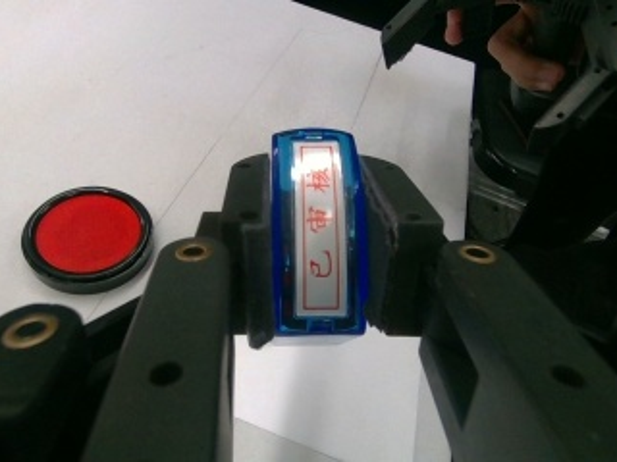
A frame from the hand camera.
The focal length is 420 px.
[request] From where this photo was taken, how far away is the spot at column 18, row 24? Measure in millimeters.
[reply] About 347 millimeters from the camera.
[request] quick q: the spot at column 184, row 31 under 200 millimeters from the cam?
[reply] no
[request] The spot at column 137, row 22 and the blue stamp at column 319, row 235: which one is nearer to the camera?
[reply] Closer: the blue stamp at column 319, row 235
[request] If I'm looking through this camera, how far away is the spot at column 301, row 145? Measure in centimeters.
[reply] Its depth is about 10.9 centimeters.
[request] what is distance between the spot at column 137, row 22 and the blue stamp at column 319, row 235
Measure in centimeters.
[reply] roughly 39.3 centimeters
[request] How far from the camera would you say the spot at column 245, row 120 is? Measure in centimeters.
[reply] Close to 34.1 centimeters.
